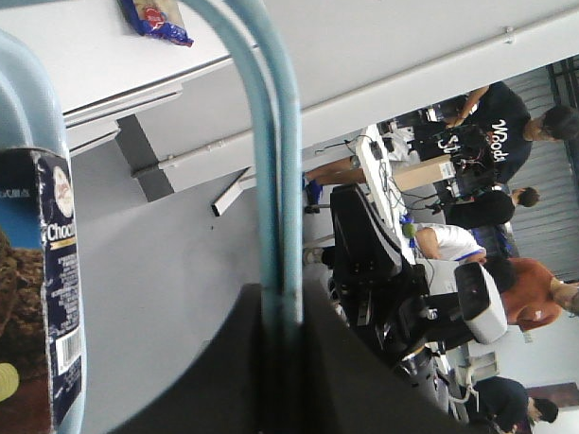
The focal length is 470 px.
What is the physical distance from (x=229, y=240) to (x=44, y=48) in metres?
1.69

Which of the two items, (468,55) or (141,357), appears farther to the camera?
(141,357)

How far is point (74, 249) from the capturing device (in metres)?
0.23

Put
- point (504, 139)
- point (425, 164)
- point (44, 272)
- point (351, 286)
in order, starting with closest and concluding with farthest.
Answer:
point (44, 272)
point (351, 286)
point (425, 164)
point (504, 139)

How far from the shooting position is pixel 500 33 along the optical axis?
1.17 metres

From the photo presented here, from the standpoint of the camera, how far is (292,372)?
10.4 cm

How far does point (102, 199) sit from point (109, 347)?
0.44 meters

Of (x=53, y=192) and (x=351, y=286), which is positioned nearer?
(x=53, y=192)

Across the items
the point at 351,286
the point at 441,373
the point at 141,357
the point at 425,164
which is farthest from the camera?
the point at 425,164

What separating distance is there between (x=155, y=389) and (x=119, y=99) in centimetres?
115.2

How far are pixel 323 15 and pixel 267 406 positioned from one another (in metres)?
1.28

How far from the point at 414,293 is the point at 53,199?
285 millimetres

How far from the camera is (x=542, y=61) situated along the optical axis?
3.905 ft

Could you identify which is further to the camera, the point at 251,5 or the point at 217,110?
the point at 217,110

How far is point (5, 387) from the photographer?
199mm

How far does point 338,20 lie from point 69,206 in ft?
3.82

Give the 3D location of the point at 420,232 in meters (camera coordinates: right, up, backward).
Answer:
(0.656, -0.075, -2.357)

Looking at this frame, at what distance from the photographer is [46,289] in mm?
207

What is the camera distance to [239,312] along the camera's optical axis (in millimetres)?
98

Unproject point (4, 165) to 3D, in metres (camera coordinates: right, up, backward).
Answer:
(-0.124, 0.022, -0.200)

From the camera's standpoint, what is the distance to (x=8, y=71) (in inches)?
7.64

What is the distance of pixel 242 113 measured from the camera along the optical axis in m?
1.43

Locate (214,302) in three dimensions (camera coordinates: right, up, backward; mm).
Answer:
(-302, -342, -1882)
